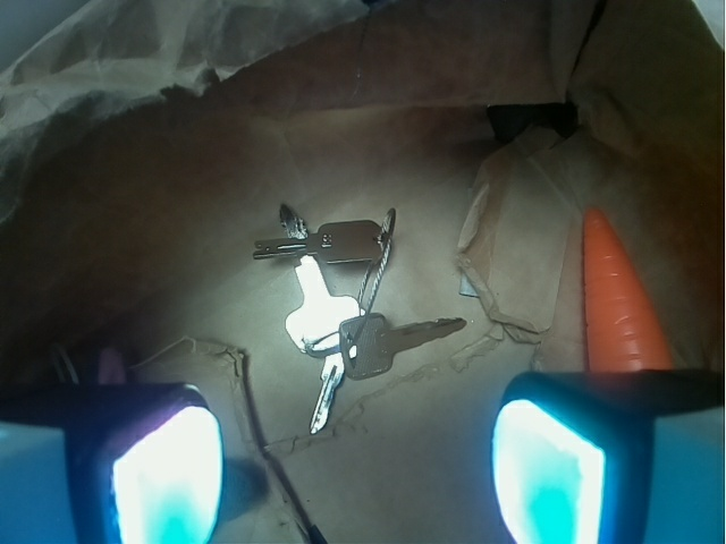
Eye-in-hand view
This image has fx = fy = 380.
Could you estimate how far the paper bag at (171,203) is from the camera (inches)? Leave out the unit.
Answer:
5.1
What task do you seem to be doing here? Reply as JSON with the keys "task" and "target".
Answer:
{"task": "reaching in to pick something up", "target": "bunch of keys"}
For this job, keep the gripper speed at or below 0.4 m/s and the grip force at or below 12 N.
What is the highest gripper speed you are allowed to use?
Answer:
0.4 m/s
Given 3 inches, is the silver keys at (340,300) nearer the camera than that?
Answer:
no
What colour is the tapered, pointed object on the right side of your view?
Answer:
It is orange.
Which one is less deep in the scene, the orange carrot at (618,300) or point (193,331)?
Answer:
orange carrot at (618,300)
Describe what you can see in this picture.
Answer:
Your two brightly lit gripper fingers reach into what looks like a brown paper bag, where a bunch of metal keys on a wire ring lies near an orange, carrot-like object.
